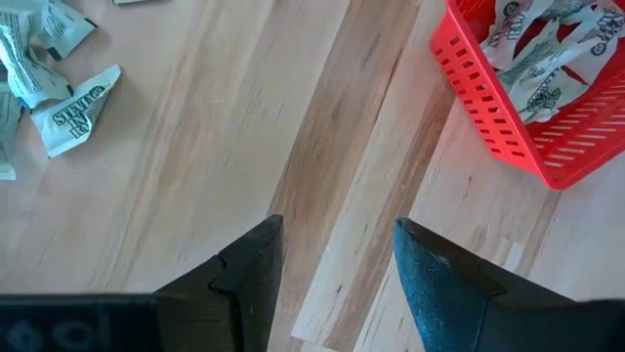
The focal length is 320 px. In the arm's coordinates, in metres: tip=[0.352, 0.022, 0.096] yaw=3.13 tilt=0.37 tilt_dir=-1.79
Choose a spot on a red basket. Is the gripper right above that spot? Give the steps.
Red basket: pixel (561, 148)
Going straight down, the gripper lands at: (319, 210)
Offset right in the image ≈ 0.140 m
Offset up in the image ≈ 0.038 m
Image right, in the arm's axes = (cos(yaw), sin(yaw)) = (cos(3.13), sin(3.13)) = (-1.000, 0.012)
Image up, in the arm's axes = (-sin(yaw), cos(yaw)) = (-0.012, -1.000)
Move = offset right · image right + offset up · image up = 0.140 · (-1.000, 0.012) + 0.038 · (-0.012, -1.000) = (-0.140, -0.036) m
New position = tip + move = (0.352, 0.022) + (-0.140, -0.036) = (0.212, -0.014) m
Distance to move = √((-0.140)² + (-0.036)²) = 0.145 m
Lined up (within 0.02 m)? 0.145 ≥ 0.02, so no
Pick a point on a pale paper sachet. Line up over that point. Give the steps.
Pale paper sachet: pixel (63, 121)
Going straight down, the gripper lands at: (319, 210)
Offset right in the image ≈ -0.153 m
Offset up in the image ≈ 0.054 m
Image right, in the arm's axes = (cos(yaw), sin(yaw)) = (cos(3.13), sin(3.13)) = (-1.000, 0.012)
Image up, in the arm's axes = (-sin(yaw), cos(yaw)) = (-0.012, -1.000)
Move = offset right · image right + offset up · image up = -0.153 · (-1.000, 0.012) + 0.054 · (-0.012, -1.000) = (0.152, -0.056) m
New position = tip + move = (0.352, 0.022) + (0.152, -0.056) = (0.504, -0.034) m
Distance to move = √(0.152² + (-0.056)²) = 0.162 m
Lined up before moving (within 0.02 m)? 0.162 ≥ 0.02, so no
